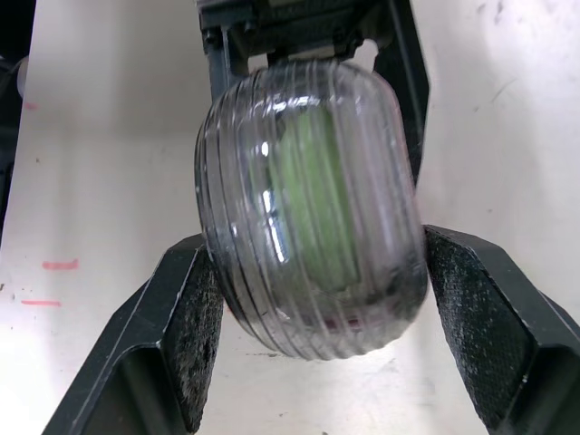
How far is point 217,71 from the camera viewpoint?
0.106m

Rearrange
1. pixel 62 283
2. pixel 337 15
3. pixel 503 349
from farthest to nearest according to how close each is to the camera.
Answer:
1. pixel 62 283
2. pixel 337 15
3. pixel 503 349

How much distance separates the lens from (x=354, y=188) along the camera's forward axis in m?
0.071

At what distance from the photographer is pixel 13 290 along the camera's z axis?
0.620 ft

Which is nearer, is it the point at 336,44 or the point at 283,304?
the point at 283,304

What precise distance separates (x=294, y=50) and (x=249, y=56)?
0.017 metres

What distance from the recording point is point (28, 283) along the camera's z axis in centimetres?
18.8

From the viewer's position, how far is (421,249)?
8.1cm

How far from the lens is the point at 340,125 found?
7.2 cm

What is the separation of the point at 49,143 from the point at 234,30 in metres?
0.153

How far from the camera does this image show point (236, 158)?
75 mm

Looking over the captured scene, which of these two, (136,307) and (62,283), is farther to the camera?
(62,283)

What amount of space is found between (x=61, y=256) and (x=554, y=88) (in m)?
0.272

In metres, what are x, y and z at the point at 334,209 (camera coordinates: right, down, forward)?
(0.009, -0.002, 0.070)

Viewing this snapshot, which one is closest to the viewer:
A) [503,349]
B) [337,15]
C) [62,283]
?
[503,349]

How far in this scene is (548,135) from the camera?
173 mm

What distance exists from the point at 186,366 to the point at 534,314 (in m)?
0.063

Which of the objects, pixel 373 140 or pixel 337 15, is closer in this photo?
pixel 373 140

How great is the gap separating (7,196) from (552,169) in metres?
0.289

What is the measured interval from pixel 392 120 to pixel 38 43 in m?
0.236

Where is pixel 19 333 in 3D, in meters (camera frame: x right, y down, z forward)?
(-0.144, 0.061, 0.185)

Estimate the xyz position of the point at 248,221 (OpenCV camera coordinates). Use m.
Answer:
(-0.009, 0.001, 0.074)

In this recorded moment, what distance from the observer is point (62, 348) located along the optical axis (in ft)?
0.591
